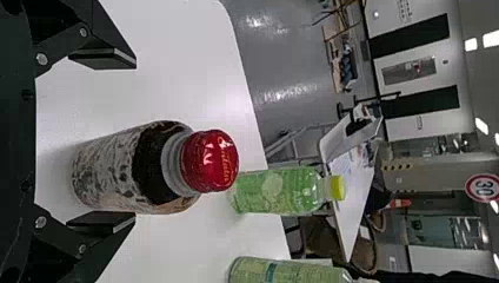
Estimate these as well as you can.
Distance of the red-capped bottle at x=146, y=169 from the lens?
14.8 cm
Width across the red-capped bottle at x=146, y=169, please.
5.7 cm
